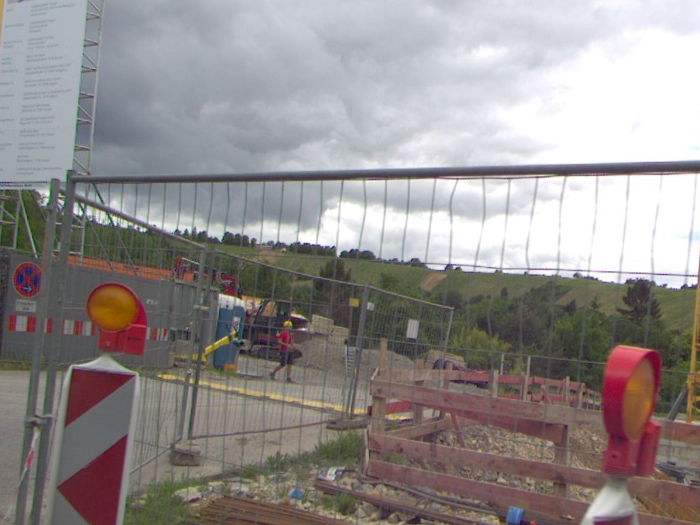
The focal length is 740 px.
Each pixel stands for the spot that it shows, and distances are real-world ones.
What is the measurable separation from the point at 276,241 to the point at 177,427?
21.8ft

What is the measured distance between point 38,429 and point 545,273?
7.11m

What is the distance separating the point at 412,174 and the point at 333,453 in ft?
19.4

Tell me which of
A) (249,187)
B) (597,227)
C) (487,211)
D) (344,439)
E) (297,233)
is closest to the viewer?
(597,227)

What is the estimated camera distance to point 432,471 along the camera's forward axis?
34.2 ft

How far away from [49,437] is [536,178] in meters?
6.69

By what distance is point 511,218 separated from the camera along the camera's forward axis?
2.53 m

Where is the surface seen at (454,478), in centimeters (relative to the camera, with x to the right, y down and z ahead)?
(157, 313, 1093)

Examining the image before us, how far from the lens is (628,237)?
2281mm

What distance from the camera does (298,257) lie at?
3107 mm

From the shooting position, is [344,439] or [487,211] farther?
[344,439]

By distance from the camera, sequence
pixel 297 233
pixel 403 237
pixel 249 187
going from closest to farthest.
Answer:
pixel 403 237 → pixel 297 233 → pixel 249 187

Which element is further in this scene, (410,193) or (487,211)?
(410,193)

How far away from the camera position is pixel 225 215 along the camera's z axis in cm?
335

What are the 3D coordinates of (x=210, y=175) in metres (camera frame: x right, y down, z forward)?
(-0.59, -0.36, 3.47)

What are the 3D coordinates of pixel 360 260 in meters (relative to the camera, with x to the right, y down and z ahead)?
(0.05, -0.01, 2.92)

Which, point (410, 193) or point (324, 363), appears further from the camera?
point (324, 363)

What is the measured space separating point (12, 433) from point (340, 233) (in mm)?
6024

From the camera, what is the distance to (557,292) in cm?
242

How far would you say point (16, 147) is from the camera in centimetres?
1643

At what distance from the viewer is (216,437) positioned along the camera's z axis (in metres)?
7.77

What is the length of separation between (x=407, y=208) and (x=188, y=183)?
48.2 inches

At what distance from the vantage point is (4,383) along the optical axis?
38.4 ft
